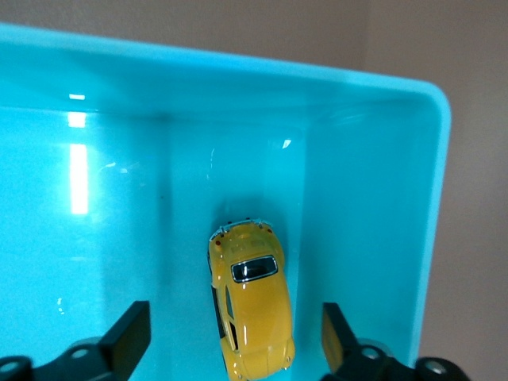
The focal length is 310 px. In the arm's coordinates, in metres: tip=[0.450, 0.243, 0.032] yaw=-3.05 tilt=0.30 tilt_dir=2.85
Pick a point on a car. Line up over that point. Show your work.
Car: pixel (250, 309)
Spot straight below the gripper: (233, 302)
Offset right in the picture ≈ 0.010 m
Offset up in the picture ≈ -0.006 m
Picture right, in the arm's axes = (cos(yaw), sin(yaw)) = (cos(-3.05), sin(-3.05)) = (-0.996, -0.091)
Picture up, in the arm's axes = (-sin(yaw), cos(yaw)) = (0.091, -0.996)
Move = offset right · picture right + offset up · picture up = 0.010 · (-0.996, -0.091) + (-0.006) · (0.091, -0.996) = (-0.011, 0.005) m
Goal = tip + move = (0.450, 0.243) + (-0.011, 0.005) = (0.439, 0.248) m
Distance to move = √((-0.011)² + 0.005²) = 0.012 m
Lined up before the move (within 0.02 m)? 0.012 < 0.02, so yes
